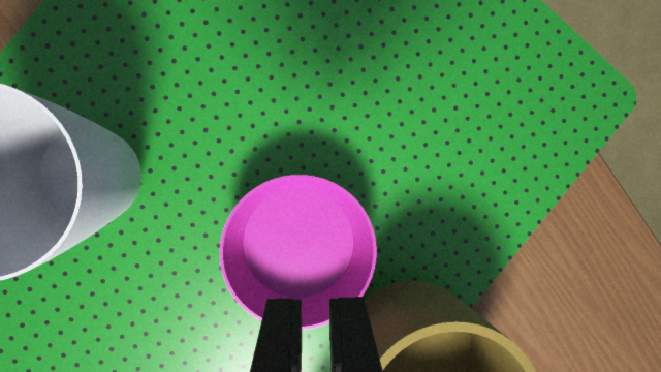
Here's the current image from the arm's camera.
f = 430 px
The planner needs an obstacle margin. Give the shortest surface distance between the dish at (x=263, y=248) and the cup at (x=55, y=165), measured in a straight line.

4.8 centimetres

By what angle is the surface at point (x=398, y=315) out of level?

90 degrees

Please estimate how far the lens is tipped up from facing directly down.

5 degrees

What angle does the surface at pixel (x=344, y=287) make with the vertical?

19 degrees

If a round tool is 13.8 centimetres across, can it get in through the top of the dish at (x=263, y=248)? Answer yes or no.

no

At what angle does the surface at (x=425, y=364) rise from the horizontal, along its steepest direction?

0 degrees

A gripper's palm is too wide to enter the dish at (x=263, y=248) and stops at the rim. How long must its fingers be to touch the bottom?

2.7 centimetres

